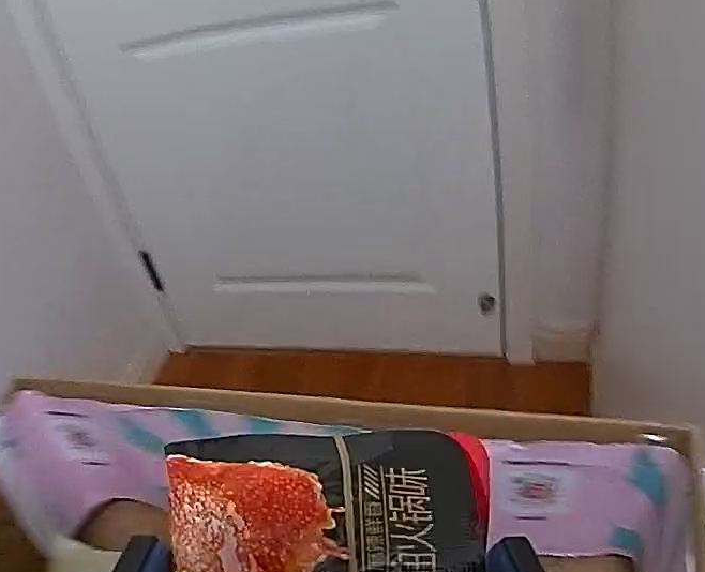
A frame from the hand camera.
Prompt: Please tell me the depth of pixel (x=551, y=334) as seen from the camera. Answer in a sentence.
Response: In camera coordinates, pixel (x=551, y=334) has a depth of 132.0 cm.

Prompt: Which is farther away in this picture, pixel (x=623, y=518) or pixel (x=133, y=348)? Answer in a sentence.
Response: Looking at pixel (x=623, y=518) and pixel (x=133, y=348), the one further back is pixel (x=133, y=348).

Prompt: Along the viewing direction, how far away is pixel (x=283, y=510)? Answer in a sentence.
Response: The camera is separated from pixel (x=283, y=510) by 11.1 cm.

Prompt: Camera-wise, pixel (x=511, y=244) or pixel (x=57, y=385), which is closer? Answer in a sentence.
Response: From the camera's viewpoint, the closer of pixel (x=511, y=244) and pixel (x=57, y=385) is pixel (x=57, y=385).

Prompt: Between pixel (x=511, y=244) and pixel (x=623, y=518), what's the distance? Answer in a sentence.
Response: In the real scene, pixel (x=511, y=244) and pixel (x=623, y=518) are separated by 97.5 cm, point to point.

